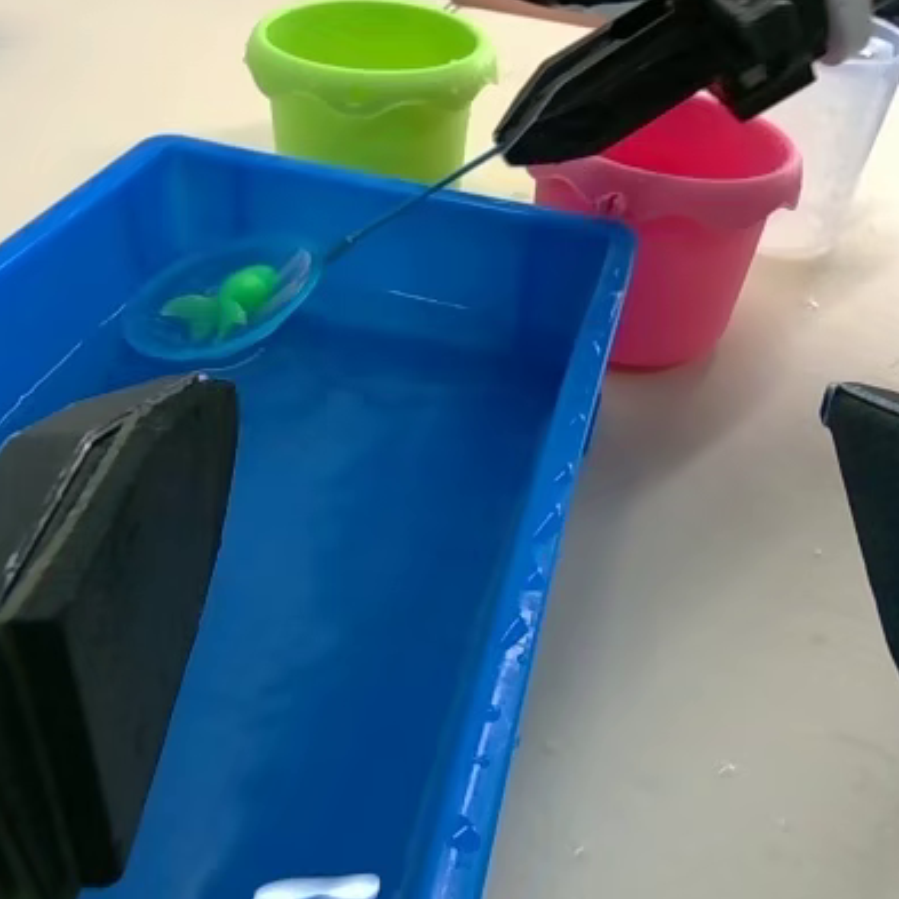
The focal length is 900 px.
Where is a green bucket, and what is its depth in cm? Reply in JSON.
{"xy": [369, 81], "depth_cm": 36.3}
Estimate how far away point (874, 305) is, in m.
0.439
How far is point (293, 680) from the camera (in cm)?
23.4
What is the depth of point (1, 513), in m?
0.063
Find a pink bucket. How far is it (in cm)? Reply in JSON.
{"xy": [696, 184], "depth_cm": 30.0}
